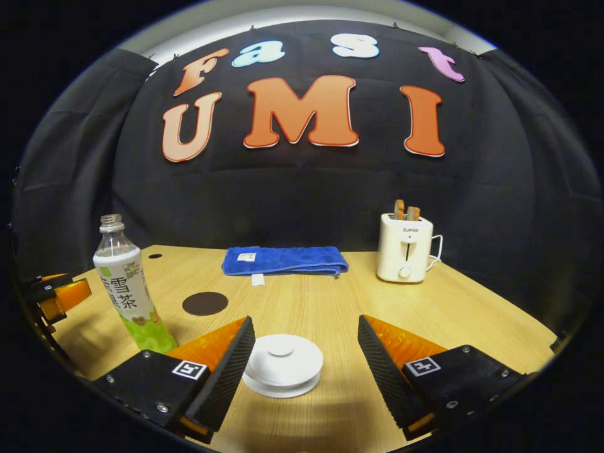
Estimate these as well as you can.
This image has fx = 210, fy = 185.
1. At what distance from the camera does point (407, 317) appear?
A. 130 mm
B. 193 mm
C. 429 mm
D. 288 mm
D
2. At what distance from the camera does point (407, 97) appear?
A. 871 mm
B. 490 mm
B
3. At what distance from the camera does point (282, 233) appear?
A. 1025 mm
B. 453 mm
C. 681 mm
C
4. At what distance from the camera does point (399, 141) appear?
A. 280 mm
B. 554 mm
B
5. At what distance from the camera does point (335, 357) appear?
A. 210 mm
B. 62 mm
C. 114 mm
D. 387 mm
A
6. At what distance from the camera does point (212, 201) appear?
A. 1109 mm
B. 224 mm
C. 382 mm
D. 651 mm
D
